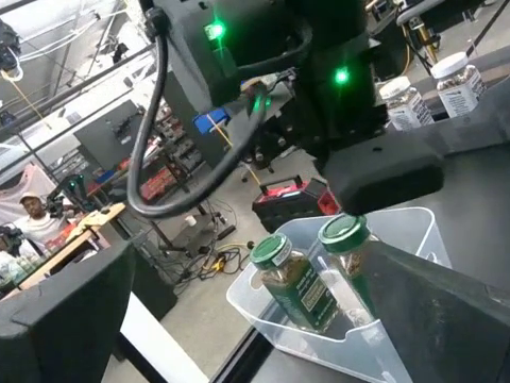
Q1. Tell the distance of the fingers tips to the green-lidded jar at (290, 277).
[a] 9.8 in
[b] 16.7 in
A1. [a] 9.8 in

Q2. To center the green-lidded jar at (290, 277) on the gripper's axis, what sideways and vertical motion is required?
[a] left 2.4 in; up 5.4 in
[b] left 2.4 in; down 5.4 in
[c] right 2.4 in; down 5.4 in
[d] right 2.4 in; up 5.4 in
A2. [c] right 2.4 in; down 5.4 in

